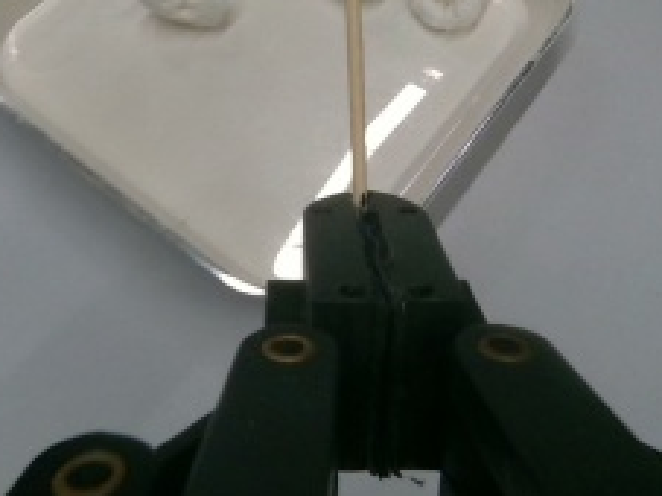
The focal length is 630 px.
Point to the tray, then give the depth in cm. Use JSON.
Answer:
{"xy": [115, 153], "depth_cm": 17.9}

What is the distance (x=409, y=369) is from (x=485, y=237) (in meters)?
0.104

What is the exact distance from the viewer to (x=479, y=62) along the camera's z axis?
0.648 ft

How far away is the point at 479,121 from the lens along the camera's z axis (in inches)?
7.08

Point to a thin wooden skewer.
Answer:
(351, 21)

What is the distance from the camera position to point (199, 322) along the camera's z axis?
16.4cm

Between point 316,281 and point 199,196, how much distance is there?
10.0 cm

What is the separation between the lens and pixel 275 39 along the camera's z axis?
0.647 ft

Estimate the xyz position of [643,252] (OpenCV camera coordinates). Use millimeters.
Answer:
(85, 1, 179)

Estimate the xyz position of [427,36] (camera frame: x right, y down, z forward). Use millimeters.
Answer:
(31, -68, 200)

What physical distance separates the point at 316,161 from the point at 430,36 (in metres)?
0.059

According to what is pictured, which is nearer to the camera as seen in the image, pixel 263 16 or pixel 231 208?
pixel 231 208

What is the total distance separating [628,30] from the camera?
20.9 cm

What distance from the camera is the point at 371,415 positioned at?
0.269 ft

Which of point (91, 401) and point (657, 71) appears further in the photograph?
point (657, 71)

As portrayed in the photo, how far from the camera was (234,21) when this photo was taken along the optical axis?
19.9 centimetres

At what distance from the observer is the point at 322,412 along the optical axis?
63mm

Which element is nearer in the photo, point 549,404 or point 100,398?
point 549,404

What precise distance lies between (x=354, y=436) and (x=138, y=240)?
0.356 feet
